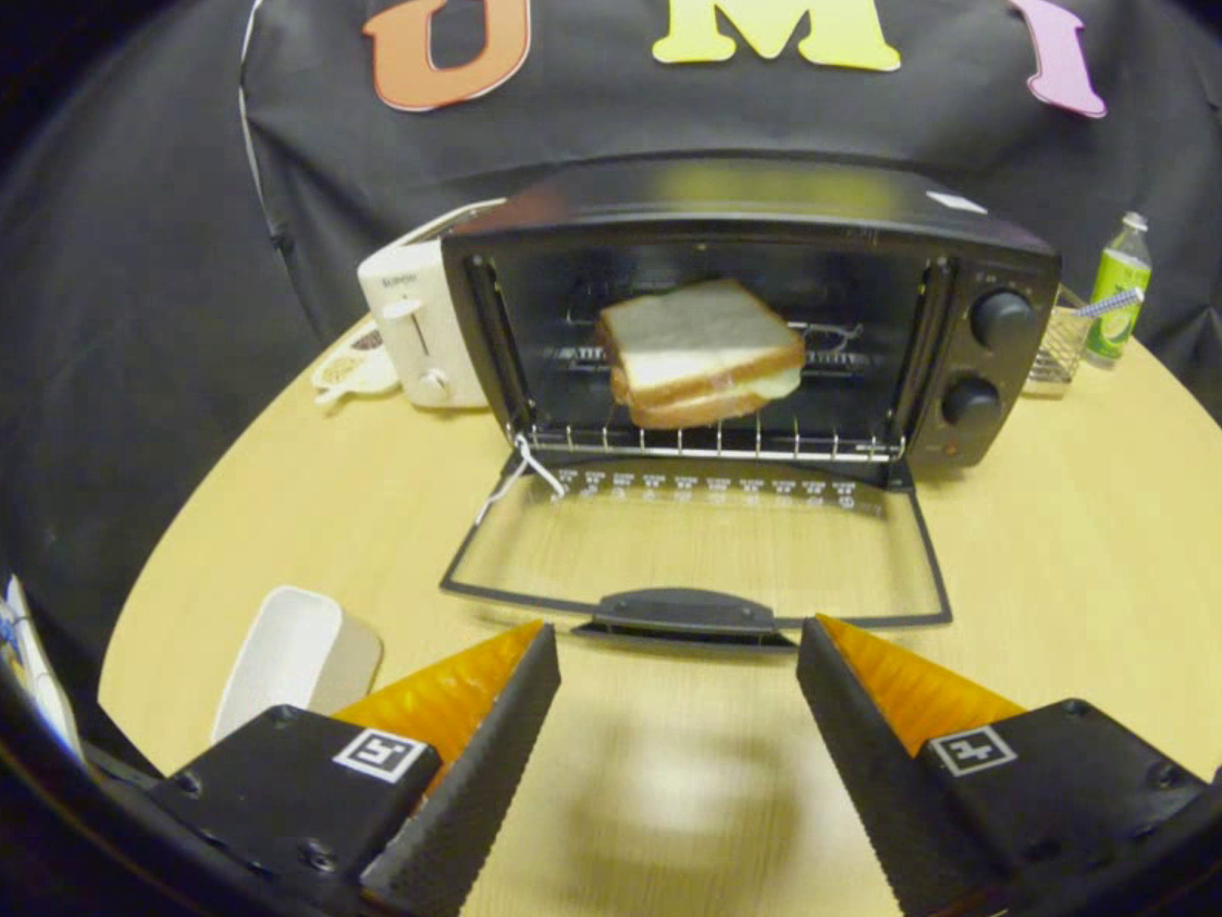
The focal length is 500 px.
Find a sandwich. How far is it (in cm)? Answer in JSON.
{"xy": [701, 353], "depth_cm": 26.2}
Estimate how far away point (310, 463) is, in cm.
35.6
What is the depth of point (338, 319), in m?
0.711
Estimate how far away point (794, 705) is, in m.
0.203
